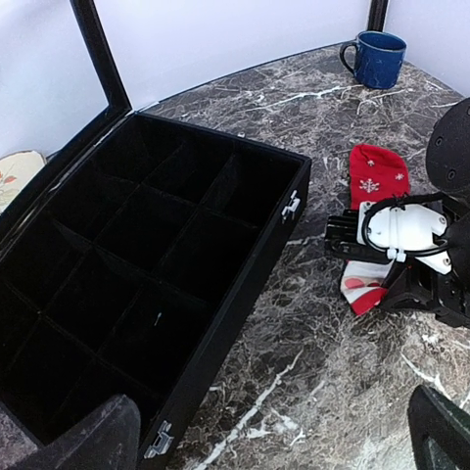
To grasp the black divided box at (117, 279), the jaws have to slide left.
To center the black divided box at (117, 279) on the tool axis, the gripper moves 0.153 metres left and 0.079 metres down.
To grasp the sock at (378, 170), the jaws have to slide right.
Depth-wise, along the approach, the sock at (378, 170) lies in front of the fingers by 0.356 metres.
